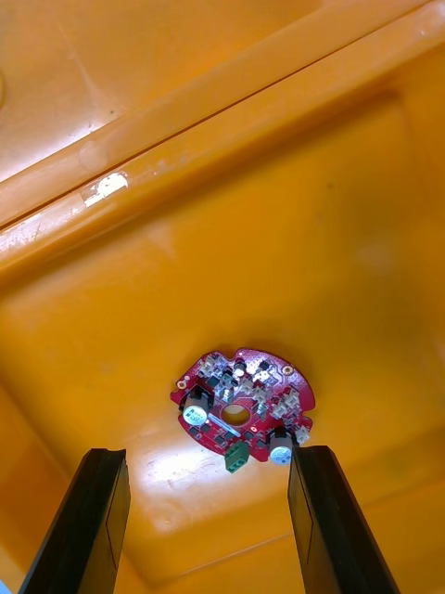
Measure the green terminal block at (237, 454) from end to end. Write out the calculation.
Actual span: about 2.0 cm
Endpoints: (226, 466), (248, 445)
Apparent span = sqrt((248 - 226)^2 + (466 - 445)^2) = 30 px
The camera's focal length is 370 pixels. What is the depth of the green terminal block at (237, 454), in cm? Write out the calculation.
Distance = focal length * actual span / apparent span = 370 * 2.0 / 30 = 24.7 cm
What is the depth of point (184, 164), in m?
0.15
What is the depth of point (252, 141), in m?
0.15
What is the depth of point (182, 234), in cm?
21.9
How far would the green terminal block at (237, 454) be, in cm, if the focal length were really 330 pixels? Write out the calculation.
Distance = focal length * actual span / apparent span = 330 * 2.0 / 30 = 22.0 cm
